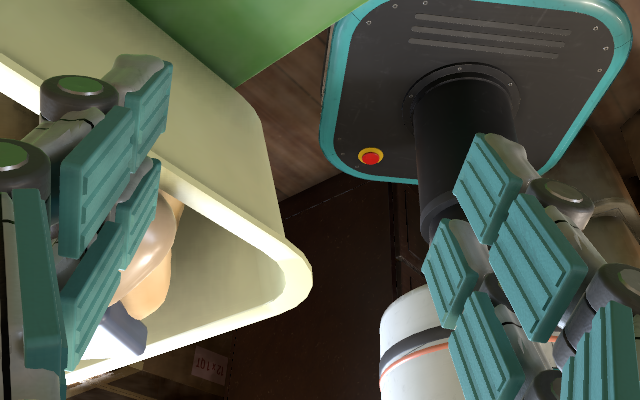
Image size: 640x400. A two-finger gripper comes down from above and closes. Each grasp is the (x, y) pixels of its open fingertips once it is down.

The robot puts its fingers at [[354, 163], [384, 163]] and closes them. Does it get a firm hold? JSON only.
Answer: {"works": false, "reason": "slips"}

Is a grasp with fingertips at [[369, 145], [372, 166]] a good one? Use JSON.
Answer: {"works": true}

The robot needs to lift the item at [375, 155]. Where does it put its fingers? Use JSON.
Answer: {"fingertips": [[355, 155], [385, 156]]}

